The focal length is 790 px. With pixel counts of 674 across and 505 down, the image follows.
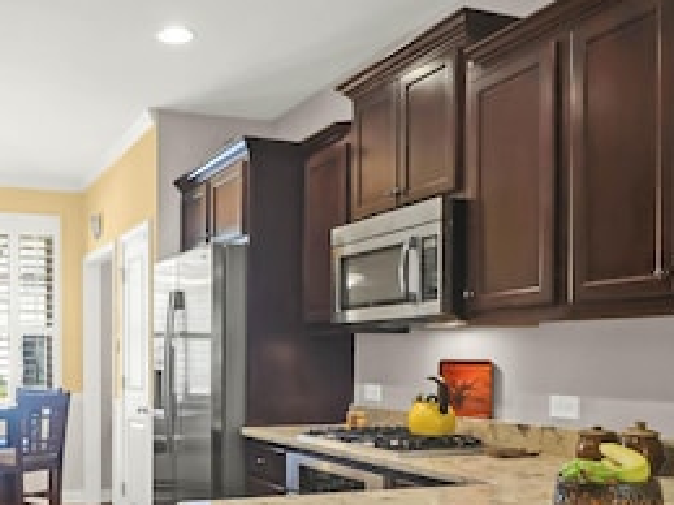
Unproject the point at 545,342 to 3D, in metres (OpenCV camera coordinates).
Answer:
(0.77, 0.36, 3.19)

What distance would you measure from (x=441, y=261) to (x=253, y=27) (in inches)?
60.9

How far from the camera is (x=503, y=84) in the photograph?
302cm

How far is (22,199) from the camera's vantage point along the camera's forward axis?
6.71 metres

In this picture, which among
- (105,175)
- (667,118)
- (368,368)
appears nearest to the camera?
(667,118)

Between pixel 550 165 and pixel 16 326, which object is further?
pixel 16 326

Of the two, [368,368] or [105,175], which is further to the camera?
[105,175]

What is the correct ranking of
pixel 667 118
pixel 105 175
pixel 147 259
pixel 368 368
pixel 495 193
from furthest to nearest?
pixel 105 175
pixel 147 259
pixel 368 368
pixel 495 193
pixel 667 118

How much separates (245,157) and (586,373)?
6.98 feet

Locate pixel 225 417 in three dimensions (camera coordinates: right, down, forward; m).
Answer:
(-0.59, 0.86, 4.01)

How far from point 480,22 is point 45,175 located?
14.5ft

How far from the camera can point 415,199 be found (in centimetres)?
338

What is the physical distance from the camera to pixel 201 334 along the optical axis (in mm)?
4205

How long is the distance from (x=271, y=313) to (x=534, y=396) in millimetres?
1511

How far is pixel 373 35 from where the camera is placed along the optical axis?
407 centimetres

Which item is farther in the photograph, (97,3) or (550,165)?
(97,3)

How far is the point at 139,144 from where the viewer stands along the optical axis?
17.7 ft

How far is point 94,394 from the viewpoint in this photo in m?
6.57

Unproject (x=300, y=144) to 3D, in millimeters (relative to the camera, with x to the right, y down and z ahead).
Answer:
(-223, -570, 4420)

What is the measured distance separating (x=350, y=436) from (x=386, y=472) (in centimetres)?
63

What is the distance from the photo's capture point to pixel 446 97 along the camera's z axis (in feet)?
10.7

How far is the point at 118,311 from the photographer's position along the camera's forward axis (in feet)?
18.9

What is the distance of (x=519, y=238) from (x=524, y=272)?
0.40ft
